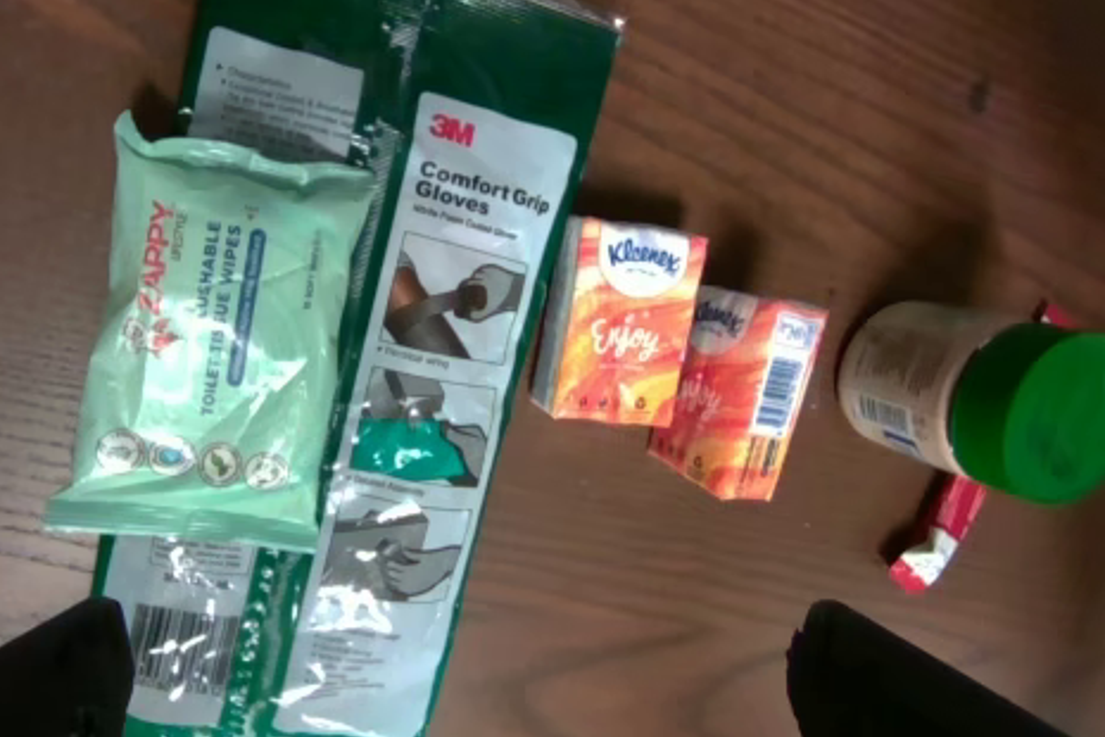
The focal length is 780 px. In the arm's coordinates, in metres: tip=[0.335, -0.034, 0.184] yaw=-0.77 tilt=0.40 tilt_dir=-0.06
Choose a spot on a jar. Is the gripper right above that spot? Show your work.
Jar: at (989, 393)
Spot straight below the gripper: (299, 380)
Gap right in the image ≈ 0.238 m
Gap up in the image ≈ -0.007 m
Image right, in the arm's axes = (cos(yaw), sin(yaw)) = (cos(-0.77), sin(-0.77)) = (0.718, -0.696)
Image up, in the arm's axes = (-sin(yaw), cos(yaw)) = (0.696, 0.718)
Move = gap right × image right + gap up × image up = 0.238 × (0.718, -0.696) + (-0.007) × (0.696, 0.718) = (0.166, -0.171) m
Target = tip + move = (0.335, -0.034) + (0.166, -0.171) = (0.501, -0.205) m
Distance to move = √(0.166² + (-0.171)²) = 0.238 m
Lined up (within 0.02 m)? 0.238 ≥ 0.02, so no
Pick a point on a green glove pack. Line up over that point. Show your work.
Green glove pack: at (388, 60)
Spot straight below the gripper: (299, 380)
Gap right in the image ≈ 0.034 m
Gap up in the image ≈ 0.103 m
Image right, in the arm's axes = (cos(yaw), sin(yaw)) = (cos(-0.77), sin(-0.77)) = (0.718, -0.696)
Image up, in the arm's axes = (-sin(yaw), cos(yaw)) = (0.696, 0.718)
Move = gap right × image right + gap up × image up = 0.034 × (0.718, -0.696) + 0.103 × (0.696, 0.718) = (0.096, 0.050) m
Target = tip + move = (0.335, -0.034) + (0.096, 0.050) = (0.431, 0.016) m
Distance to move = √(0.096² + 0.050²) = 0.108 m
Lined up before moving (within 0.02 m)? 0.108 ≥ 0.02, so no
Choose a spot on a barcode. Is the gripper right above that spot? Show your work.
Barcode: at (181, 640)
Spot straight below the gripper: (299, 380)
Gap right in the image ≈ -0.042 m
Gap up in the image ≈ -0.096 m
Image right, in the arm's axes = (cos(yaw), sin(yaw)) = (cos(-0.77), sin(-0.77)) = (0.718, -0.696)
Image up, in the arm's axes = (-sin(yaw), cos(yaw)) = (0.696, 0.718)
Move = gap right × image right + gap up × image up = -0.042 × (0.718, -0.696) + (-0.096) × (0.696, 0.718) = (-0.097, -0.040) m
Target = tip + move = (0.335, -0.034) + (-0.097, -0.040) = (0.238, -0.074) m
Distance to move = √((-0.097)² + (-0.040)²) = 0.105 m
Lined up (within 0.02 m)? 0.105 ≥ 0.02, so no
